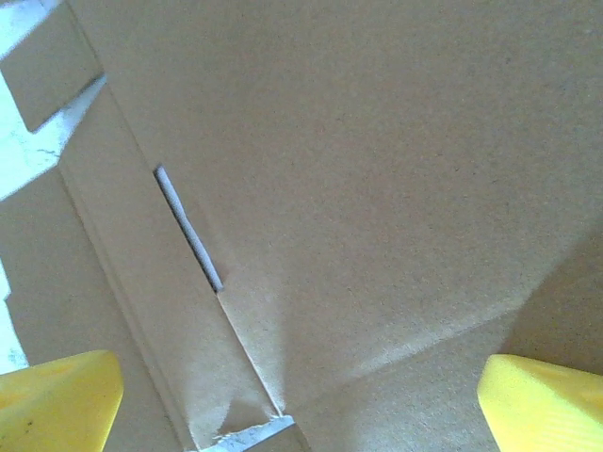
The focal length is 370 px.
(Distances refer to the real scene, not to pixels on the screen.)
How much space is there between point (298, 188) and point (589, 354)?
8.5 cm

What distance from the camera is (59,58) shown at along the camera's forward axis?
0.18m

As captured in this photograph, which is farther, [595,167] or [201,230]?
[201,230]

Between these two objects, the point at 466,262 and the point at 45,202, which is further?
the point at 45,202

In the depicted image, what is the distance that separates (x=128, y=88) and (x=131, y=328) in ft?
0.36

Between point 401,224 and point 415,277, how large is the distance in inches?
0.59

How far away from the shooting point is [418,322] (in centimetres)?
10.2

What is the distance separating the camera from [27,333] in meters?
0.24

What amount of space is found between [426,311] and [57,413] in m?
0.09

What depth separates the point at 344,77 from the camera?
10.6 cm

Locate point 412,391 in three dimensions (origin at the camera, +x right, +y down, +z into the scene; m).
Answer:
(0.032, 0.046, 0.105)

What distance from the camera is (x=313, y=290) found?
4.68 inches

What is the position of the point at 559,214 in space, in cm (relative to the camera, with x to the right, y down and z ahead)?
(5.8, -0.3, 8.2)

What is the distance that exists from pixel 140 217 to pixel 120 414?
0.11 m

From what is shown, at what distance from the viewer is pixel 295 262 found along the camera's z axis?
122 millimetres

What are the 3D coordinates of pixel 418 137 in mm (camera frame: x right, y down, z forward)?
(31, -24, 97)

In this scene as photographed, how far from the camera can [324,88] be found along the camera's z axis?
0.358ft

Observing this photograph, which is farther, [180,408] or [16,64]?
[16,64]

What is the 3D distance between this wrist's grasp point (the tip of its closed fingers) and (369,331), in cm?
2.7

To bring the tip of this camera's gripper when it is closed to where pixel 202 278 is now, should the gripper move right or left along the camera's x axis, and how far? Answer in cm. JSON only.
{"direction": "left", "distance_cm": 4.0}

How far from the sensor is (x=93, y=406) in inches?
3.28

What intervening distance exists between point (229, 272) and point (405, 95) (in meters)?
0.09

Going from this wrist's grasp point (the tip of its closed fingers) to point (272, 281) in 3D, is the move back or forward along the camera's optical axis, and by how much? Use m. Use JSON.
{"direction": "forward", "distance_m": 0.035}

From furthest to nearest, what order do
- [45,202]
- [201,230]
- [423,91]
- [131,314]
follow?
[45,202], [131,314], [201,230], [423,91]

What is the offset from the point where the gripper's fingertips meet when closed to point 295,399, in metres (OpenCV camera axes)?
(-0.003, 0.023, 0.035)

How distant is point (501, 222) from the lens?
88 millimetres

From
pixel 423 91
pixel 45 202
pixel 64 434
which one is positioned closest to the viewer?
pixel 64 434
